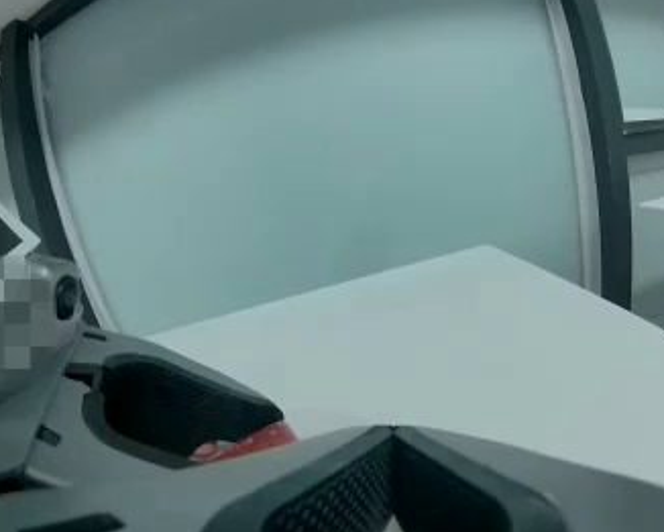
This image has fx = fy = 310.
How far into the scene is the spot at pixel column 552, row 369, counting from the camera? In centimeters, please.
Looks like 17.1 centimeters.

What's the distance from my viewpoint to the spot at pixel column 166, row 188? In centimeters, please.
81.3 centimeters from the camera.

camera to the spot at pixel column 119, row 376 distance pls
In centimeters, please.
I'd estimate 13.4 centimeters.

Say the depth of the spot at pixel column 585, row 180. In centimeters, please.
I'd say 72.6 centimeters.

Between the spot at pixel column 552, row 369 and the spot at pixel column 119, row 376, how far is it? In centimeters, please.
About 25.7 centimeters apart.

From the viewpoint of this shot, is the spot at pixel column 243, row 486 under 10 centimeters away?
yes

